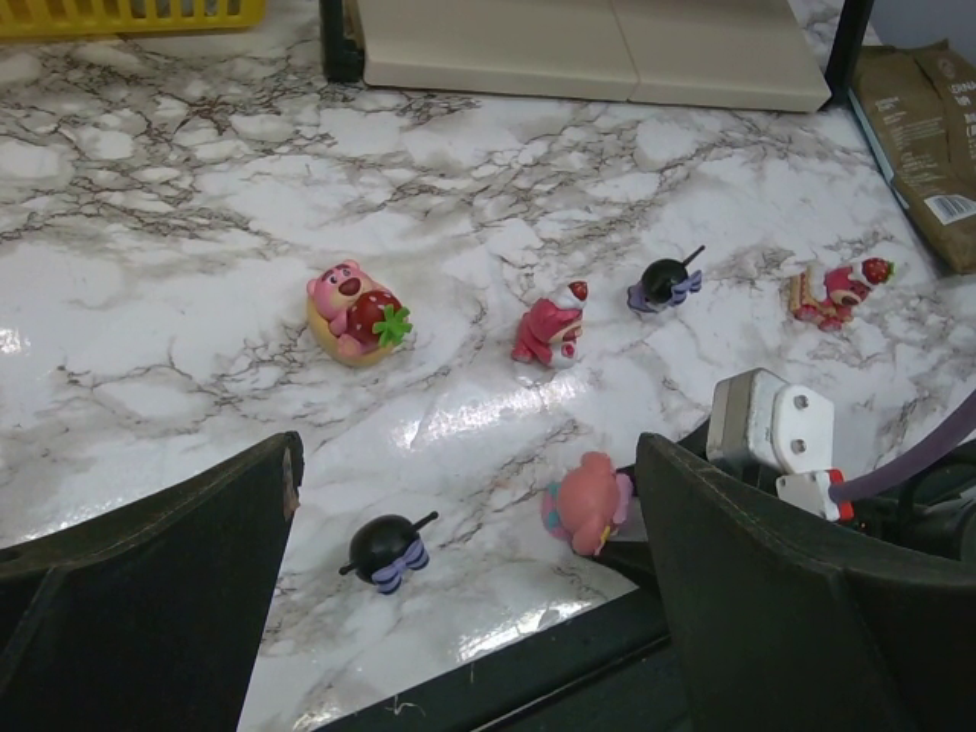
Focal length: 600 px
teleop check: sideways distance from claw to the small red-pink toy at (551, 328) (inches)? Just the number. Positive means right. 1.7
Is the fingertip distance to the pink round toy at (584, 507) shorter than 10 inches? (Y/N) Y
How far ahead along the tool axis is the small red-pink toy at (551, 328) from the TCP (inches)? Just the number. 7.1
